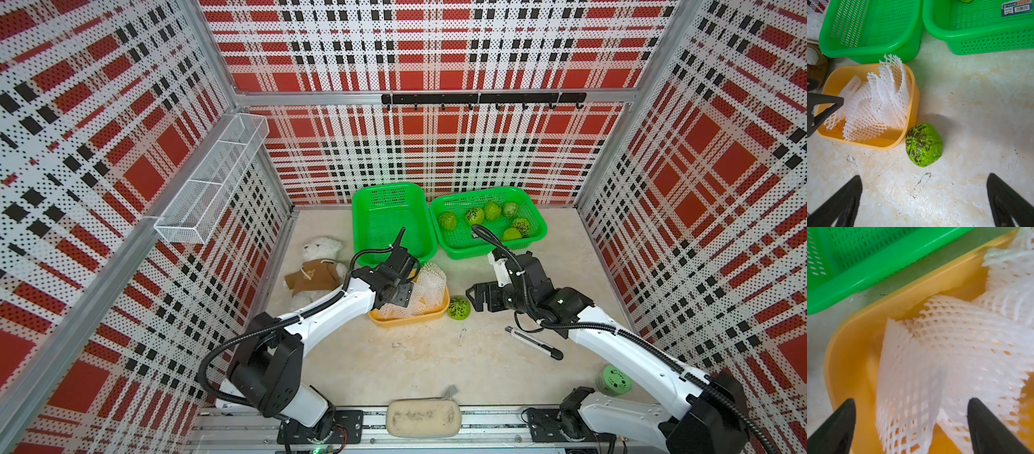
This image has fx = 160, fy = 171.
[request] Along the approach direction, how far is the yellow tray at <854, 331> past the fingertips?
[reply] Estimated 71 mm.
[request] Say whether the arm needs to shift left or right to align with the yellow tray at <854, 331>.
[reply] It's left for the yellow tray at <854, 331>.
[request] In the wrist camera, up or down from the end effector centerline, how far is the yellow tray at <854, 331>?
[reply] Around 9 mm up, I think.
